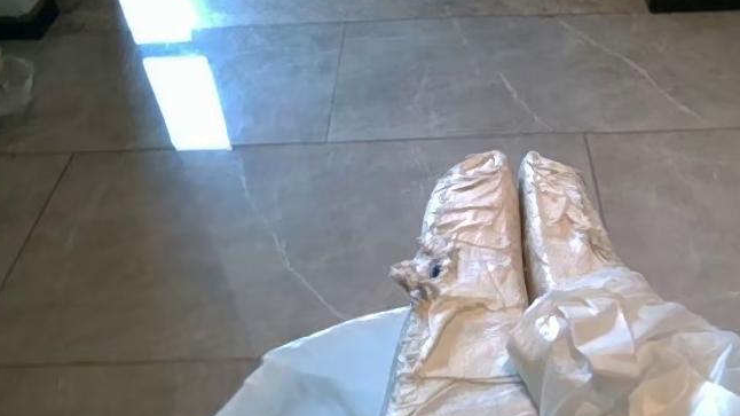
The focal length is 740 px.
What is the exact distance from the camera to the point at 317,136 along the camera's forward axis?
1215 millimetres

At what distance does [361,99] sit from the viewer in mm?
1278

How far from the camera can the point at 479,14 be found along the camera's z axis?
1.448m

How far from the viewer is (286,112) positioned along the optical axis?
127.1 centimetres

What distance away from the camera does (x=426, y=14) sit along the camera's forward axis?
146.7cm

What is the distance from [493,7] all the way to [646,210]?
61.8 cm

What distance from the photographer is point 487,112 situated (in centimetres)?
121.7

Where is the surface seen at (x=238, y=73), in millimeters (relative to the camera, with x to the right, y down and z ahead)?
(-234, -241, 1375)

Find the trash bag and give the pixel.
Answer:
[630,400]

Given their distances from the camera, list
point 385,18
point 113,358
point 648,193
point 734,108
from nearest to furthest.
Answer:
1. point 113,358
2. point 648,193
3. point 734,108
4. point 385,18

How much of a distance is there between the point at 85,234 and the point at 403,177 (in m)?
0.464

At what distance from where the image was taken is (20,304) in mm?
1023

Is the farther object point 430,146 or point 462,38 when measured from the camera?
point 462,38

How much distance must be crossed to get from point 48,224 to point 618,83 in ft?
3.039

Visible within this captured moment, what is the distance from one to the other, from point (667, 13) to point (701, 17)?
65 millimetres

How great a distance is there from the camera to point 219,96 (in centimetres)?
132.5

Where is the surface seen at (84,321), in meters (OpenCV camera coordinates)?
(-0.362, 0.146, 0.987)

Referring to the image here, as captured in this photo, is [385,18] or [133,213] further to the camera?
[385,18]
